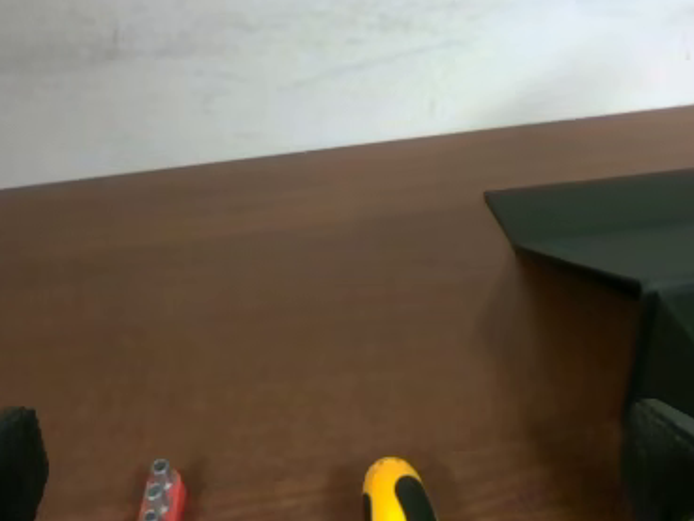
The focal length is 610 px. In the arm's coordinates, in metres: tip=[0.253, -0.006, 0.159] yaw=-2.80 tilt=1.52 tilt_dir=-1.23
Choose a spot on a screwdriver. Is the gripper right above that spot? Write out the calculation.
Screwdriver: pixel (399, 512)
Where the gripper would land: below the image
Error right in the image: about 0.012 m
Error up in the image: about 0.086 m
Image right, in the arm's axes = (cos(yaw), sin(yaw)) = (cos(-2.80), sin(-2.80)) = (-0.942, -0.335)
Image up, in the arm's axes = (-sin(yaw), cos(yaw)) = (0.335, -0.942)
Move = error right * image right + error up * image up = 0.012 * (-0.942, -0.335) + 0.086 * (0.335, -0.942) = (0.018, -0.085) m
Goal = tip + move = (0.253, -0.006) + (0.018, -0.085) = (0.271, -0.091) m
Distance to move = sqrt(0.018^2 + (-0.085)^2) = 0.087 m
Lined up (within 0.02 m)? 0.087 >= 0.02, so no
